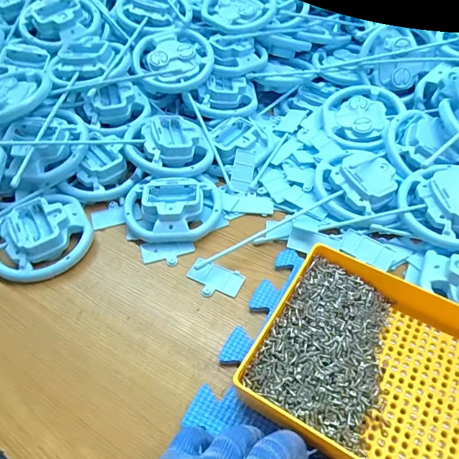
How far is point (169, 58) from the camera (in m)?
0.503
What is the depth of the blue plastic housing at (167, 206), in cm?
41.8
